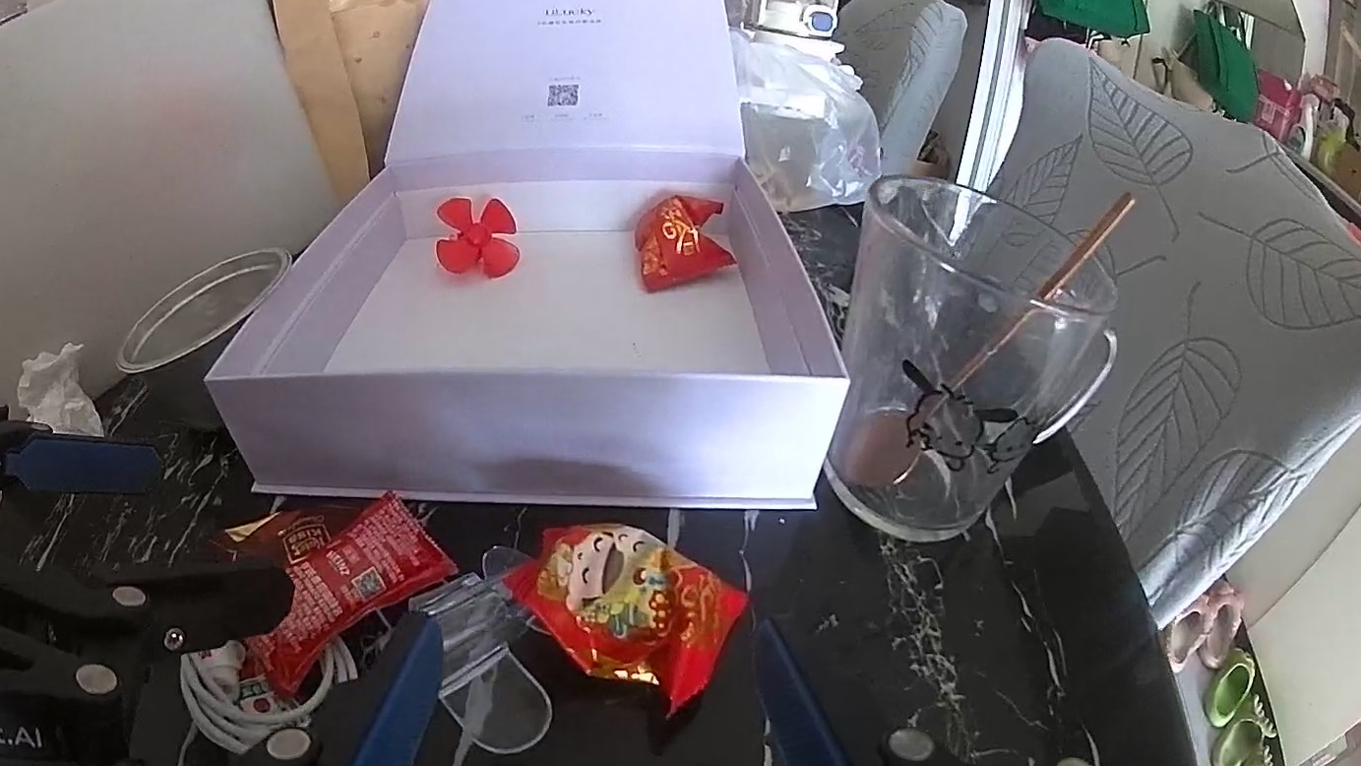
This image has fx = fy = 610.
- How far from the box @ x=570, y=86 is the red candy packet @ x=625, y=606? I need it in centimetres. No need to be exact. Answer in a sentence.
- The box @ x=570, y=86 lies at a distance from the red candy packet @ x=625, y=606 of about 33 centimetres.
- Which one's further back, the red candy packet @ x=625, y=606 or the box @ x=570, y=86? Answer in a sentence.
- Depth comparison of the red candy packet @ x=625, y=606 and the box @ x=570, y=86: the farther is the box.
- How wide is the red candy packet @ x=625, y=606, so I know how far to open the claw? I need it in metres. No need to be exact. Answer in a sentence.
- The real width of the red candy packet @ x=625, y=606 is roughly 0.05 metres.
